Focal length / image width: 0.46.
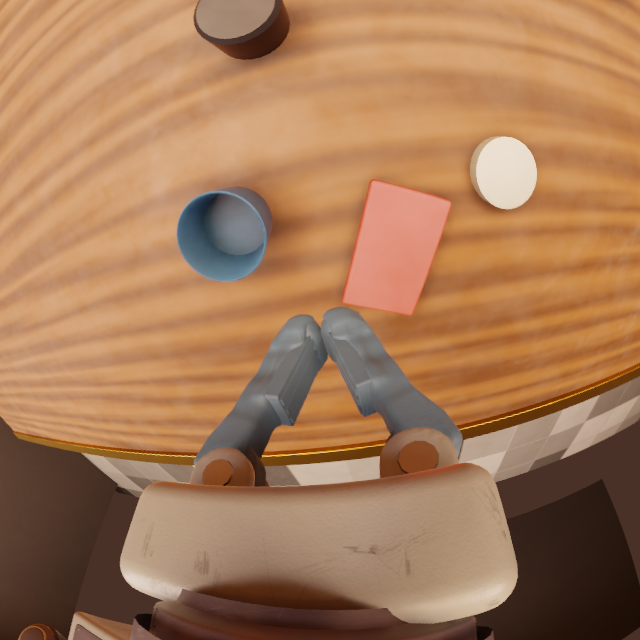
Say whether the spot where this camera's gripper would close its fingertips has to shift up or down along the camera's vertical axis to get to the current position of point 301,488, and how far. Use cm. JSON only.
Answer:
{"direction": "down", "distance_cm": 2.5}

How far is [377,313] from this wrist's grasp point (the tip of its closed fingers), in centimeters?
21.3

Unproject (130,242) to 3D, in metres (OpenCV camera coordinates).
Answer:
(-0.216, -0.088, 0.284)

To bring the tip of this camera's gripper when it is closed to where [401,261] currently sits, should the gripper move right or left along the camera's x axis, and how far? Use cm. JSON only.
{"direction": "right", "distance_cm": 7.7}

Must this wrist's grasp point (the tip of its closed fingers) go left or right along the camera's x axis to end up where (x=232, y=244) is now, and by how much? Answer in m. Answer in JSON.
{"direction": "left", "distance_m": 0.088}

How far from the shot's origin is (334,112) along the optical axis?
0.699 feet

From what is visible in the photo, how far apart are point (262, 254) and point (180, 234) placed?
0.075 metres

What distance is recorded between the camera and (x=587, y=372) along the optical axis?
0.378 metres

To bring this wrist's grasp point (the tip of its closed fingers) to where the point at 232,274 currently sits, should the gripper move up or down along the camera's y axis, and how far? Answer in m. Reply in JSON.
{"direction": "up", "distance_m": 0.045}

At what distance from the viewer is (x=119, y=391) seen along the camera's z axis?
434mm

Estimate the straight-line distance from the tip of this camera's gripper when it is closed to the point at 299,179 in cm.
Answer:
18.4

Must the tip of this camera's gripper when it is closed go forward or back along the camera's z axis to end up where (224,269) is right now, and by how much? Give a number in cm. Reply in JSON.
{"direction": "forward", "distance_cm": 13.8}

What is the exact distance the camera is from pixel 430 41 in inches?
6.53

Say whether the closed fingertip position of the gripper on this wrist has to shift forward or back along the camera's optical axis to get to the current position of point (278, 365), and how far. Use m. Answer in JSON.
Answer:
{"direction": "back", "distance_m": 0.023}

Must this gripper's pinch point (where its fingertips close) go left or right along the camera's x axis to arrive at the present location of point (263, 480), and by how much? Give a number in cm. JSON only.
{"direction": "left", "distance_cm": 1.8}

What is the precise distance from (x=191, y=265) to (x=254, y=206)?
0.078 meters

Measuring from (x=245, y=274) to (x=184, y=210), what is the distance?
0.248 feet

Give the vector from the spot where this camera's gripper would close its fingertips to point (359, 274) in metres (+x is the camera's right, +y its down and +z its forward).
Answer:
(0.037, -0.049, 0.164)

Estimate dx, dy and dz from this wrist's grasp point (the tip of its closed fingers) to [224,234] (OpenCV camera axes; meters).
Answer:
(-0.095, -0.088, 0.148)

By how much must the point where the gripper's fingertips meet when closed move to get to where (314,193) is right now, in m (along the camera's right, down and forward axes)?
(-0.007, -0.121, 0.133)
